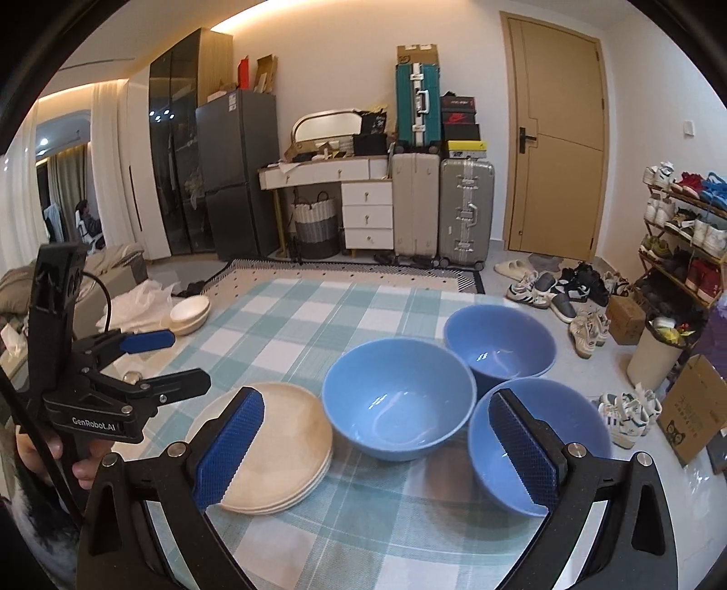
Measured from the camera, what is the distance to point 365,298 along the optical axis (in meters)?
0.706

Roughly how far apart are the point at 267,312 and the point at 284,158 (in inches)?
88.53

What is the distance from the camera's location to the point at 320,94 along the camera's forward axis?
188.5 cm

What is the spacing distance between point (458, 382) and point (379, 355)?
123 mm

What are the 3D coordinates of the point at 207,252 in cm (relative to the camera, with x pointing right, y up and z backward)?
(-183.1, 66.1, -258.5)

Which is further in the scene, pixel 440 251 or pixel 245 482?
pixel 440 251

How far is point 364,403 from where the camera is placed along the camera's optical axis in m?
0.392

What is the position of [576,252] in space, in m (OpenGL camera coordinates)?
(2.019, 0.610, -2.222)

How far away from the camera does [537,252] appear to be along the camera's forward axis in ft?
7.738

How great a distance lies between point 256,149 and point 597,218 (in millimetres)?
3237

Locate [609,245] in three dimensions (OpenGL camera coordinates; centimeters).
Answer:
(231.1, 66.8, -197.2)

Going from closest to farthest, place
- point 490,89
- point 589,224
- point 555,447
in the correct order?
point 555,447 < point 490,89 < point 589,224

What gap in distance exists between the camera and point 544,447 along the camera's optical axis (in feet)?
0.232

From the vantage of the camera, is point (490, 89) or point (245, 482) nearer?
point (245, 482)

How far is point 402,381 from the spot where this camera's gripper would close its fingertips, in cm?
29.9

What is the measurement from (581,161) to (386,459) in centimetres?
283.7

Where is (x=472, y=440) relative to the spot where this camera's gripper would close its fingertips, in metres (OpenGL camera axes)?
(0.101, -0.098, -0.129)

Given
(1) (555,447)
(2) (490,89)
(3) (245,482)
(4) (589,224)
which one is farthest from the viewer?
(4) (589,224)

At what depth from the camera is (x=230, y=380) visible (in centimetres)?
47.5

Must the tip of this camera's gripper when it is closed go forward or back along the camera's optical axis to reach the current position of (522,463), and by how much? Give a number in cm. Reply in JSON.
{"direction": "back", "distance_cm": 4.9}

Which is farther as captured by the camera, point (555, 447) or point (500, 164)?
point (500, 164)

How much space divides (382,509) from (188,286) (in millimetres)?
2333

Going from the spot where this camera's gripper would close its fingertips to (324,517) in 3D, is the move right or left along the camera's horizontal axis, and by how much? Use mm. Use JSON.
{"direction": "left", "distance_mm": 62}

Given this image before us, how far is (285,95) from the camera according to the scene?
193.0 cm

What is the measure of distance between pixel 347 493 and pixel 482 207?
1.954 meters

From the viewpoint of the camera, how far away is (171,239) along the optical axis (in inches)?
101.87

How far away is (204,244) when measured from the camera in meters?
2.540
